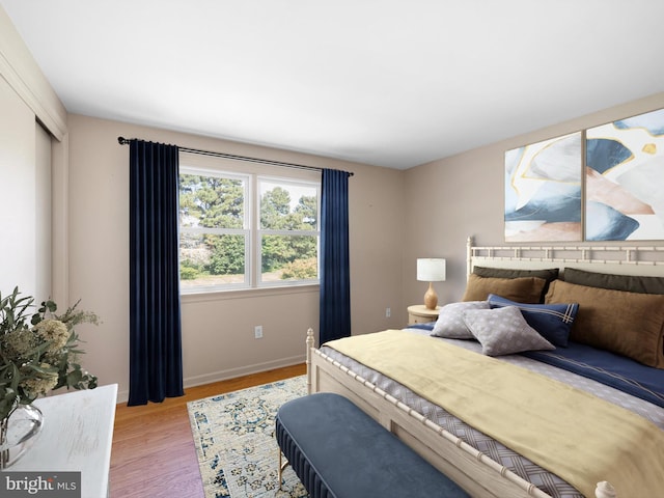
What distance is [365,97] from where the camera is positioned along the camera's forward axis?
2338 mm

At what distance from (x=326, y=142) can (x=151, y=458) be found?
2.98 meters

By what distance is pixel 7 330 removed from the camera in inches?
35.9

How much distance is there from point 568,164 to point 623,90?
2.11ft

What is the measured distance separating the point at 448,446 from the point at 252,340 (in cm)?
254

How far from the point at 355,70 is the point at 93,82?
1739 mm

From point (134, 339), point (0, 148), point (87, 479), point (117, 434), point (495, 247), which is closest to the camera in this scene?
point (87, 479)

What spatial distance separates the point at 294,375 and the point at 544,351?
2.28 metres

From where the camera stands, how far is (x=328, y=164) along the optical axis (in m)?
3.85

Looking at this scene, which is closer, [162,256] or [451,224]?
[162,256]

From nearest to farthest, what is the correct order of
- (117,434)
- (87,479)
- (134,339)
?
(87,479) → (117,434) → (134,339)

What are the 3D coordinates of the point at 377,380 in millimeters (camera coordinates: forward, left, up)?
(1720, -245, -711)

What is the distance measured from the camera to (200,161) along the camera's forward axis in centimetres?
310

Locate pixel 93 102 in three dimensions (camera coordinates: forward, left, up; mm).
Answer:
(2387, 1790, 1104)

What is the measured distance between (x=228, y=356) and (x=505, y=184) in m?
3.30

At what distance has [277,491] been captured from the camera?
174 cm

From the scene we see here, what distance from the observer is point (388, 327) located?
4.36 m

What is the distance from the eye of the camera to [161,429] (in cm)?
237

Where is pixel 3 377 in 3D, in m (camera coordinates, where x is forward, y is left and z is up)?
(0.85, 0.88, -0.34)

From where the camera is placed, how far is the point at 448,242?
378cm

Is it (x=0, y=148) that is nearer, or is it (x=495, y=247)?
(x=0, y=148)

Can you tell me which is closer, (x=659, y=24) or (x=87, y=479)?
(x=87, y=479)

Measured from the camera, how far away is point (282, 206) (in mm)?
3645
